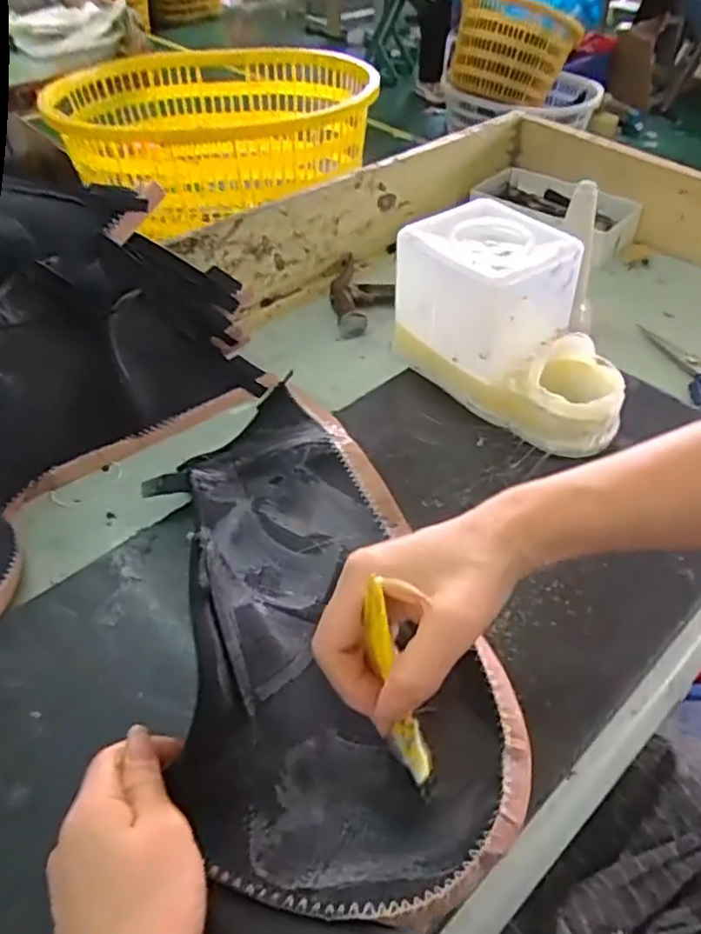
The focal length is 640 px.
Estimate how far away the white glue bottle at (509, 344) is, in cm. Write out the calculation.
Edge pixels: (509, 206), (509, 430)
Actual size ≈ 18.2 cm
Apparent size = 430 − 206 = 224 px
Depth = focal length × actual size / apparent size = 640 × 18.2 / 224 = 52.0 cm
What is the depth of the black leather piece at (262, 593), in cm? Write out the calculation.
Edge pixels: (286, 379), (286, 913)
Actual size ≈ 33.3 cm
Apparent size = 913 − 379 = 534 px
Depth = focal length × actual size / apparent size = 640 × 33.3 / 534 = 39.9 cm
